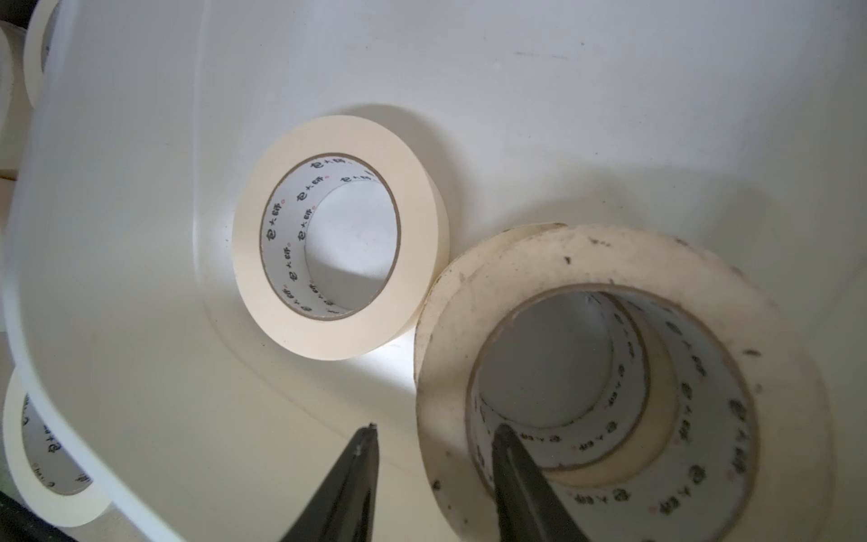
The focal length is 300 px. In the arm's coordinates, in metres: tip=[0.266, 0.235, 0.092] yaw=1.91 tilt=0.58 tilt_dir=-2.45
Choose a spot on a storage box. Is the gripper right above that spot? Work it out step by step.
Storage box: at (563, 93)
Spot straight below the gripper: (437, 433)
Offset right in the picture: about 0.056 m
Offset up in the picture: about 0.147 m
Picture right, in the arm's axes = (cos(yaw), sin(yaw)) = (cos(1.91), sin(1.91)) = (-0.333, 0.943)
Picture up, in the arm's axes = (-sin(yaw), cos(yaw)) = (-0.943, -0.333)
Move = offset right * picture right + offset up * picture up = 0.056 * (-0.333, 0.943) + 0.147 * (-0.943, -0.333) = (-0.157, 0.004) m
Target = tip + move = (0.266, 0.235) + (-0.157, 0.004) = (0.109, 0.239) m
Distance to move = sqrt((-0.157)^2 + 0.004^2) = 0.157 m
Lined up (within 0.02 m)? 0.157 >= 0.02, so no
